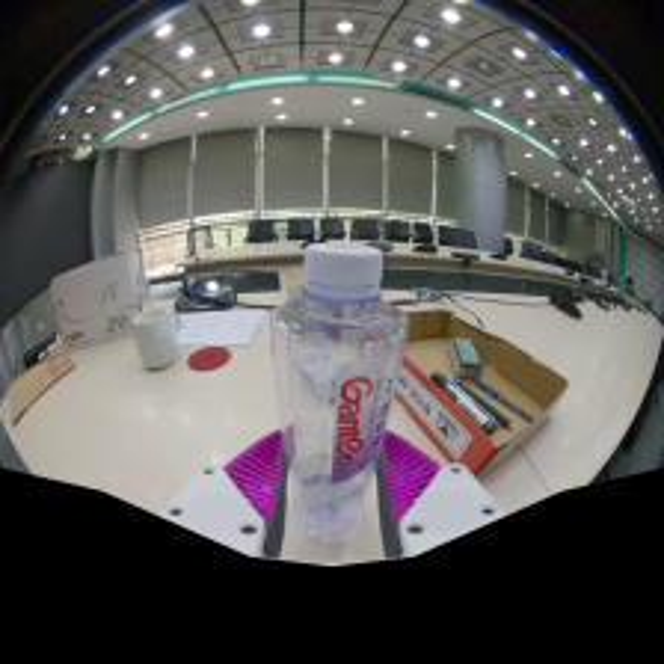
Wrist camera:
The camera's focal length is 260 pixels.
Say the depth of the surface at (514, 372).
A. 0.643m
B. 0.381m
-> B
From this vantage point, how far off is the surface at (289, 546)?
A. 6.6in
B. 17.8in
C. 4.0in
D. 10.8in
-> A
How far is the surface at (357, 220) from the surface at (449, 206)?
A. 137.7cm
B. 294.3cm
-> B
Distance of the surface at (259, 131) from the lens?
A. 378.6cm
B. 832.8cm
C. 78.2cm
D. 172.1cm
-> A
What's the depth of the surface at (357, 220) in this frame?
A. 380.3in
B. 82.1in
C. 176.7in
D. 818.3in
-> C
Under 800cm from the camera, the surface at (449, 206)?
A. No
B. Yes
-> B
